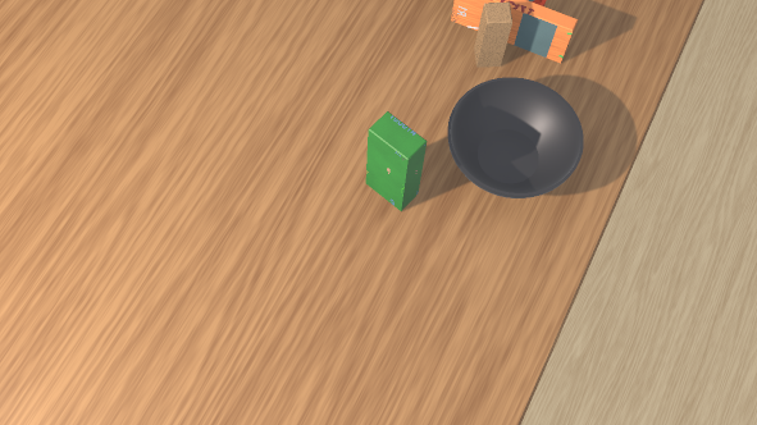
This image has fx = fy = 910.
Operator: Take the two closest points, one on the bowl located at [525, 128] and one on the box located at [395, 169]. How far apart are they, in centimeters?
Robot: 2.7
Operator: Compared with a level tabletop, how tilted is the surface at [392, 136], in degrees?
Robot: 1
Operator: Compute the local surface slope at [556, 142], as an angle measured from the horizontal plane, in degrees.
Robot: 47
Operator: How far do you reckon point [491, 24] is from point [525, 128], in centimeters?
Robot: 8.6
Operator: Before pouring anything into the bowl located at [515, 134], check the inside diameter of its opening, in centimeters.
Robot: 9.7
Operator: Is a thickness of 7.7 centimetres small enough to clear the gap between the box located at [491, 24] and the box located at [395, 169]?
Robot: yes
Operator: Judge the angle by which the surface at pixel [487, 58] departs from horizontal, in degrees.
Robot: 90
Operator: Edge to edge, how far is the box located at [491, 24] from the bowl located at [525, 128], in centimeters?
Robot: 3.5
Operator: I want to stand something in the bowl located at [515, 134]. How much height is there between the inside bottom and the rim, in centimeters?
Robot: 3.4
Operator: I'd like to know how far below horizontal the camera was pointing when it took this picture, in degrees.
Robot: 65
